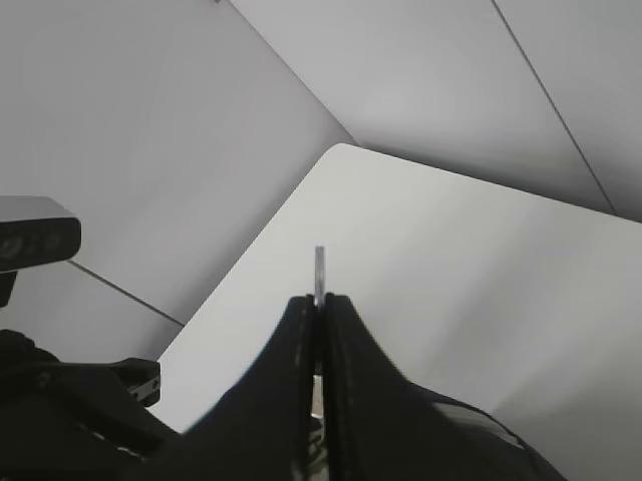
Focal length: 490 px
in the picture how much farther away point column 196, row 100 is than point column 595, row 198 Seen from the camera, point column 196, row 100 lies further off than point column 595, row 198 by about 23.3 centimeters.
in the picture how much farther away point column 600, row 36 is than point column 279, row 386 Seen from the camera, point column 600, row 36 lies further off than point column 279, row 386 by about 19.3 centimeters.
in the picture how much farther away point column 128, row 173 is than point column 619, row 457 Seen from the camera, point column 128, row 173 lies further off than point column 619, row 457 by about 38.1 centimeters.
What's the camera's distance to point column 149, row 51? Point column 149, row 51 is at a depth of 61.2 centimeters.
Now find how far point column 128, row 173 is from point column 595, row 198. In the real scene, point column 595, row 198 and point column 128, row 173 are separated by 53.9 centimeters, point to point.
